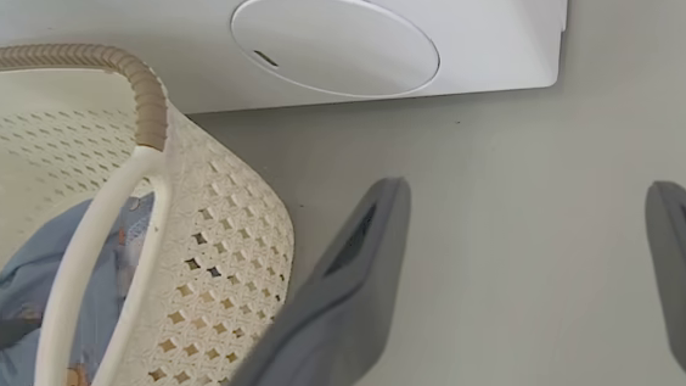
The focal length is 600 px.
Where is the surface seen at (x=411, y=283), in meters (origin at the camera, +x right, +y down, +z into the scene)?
(0.041, 0.051, 0.356)

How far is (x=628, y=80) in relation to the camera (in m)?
0.316

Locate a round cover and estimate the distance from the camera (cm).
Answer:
(335, 44), 32.7 cm

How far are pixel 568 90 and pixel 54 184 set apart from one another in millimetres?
380

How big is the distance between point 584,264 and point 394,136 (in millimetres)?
149

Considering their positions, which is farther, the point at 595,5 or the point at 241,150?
the point at 241,150

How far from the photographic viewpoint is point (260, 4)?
0.301 m

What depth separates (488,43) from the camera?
29.3 centimetres

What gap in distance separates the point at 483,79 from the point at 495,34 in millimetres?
50

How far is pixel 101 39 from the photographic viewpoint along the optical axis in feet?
1.213

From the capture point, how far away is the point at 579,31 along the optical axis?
0.341m

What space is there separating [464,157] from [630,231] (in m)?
0.109

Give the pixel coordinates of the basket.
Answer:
(218, 233)

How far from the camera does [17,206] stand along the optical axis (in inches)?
20.10

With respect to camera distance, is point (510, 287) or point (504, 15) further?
point (510, 287)

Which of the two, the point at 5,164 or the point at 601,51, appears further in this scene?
the point at 5,164

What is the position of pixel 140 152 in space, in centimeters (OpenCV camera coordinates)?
(-7.8, -1.8, 27.0)

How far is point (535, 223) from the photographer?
324 mm

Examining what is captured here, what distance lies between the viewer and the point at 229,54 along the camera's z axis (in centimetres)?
35.9
